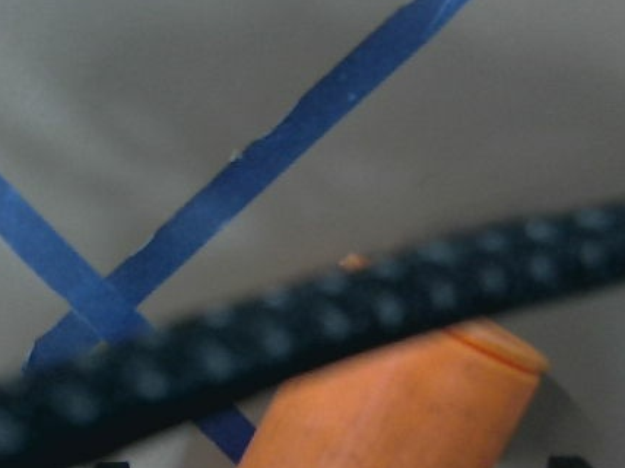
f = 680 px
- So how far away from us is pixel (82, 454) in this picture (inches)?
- about 6.2 inches
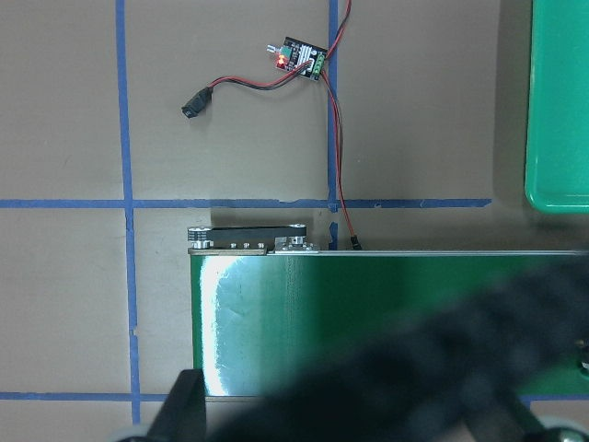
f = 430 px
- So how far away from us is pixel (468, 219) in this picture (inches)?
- about 19.8 inches
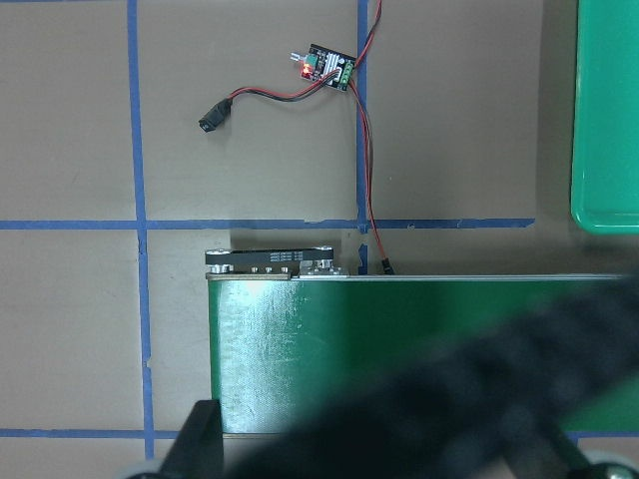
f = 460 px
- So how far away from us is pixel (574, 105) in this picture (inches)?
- about 19.1 inches
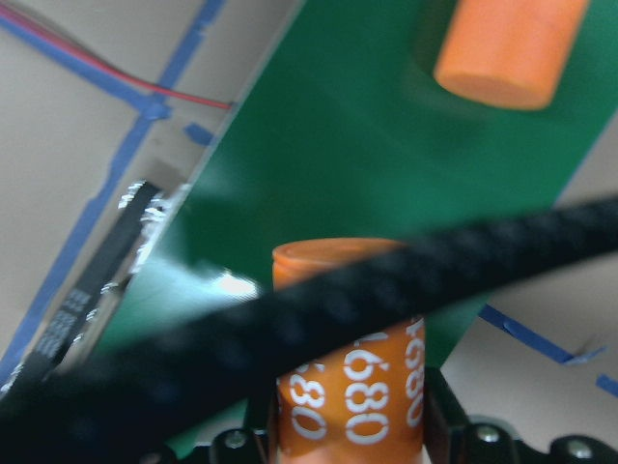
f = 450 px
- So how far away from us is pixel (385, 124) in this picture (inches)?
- about 7.9 inches
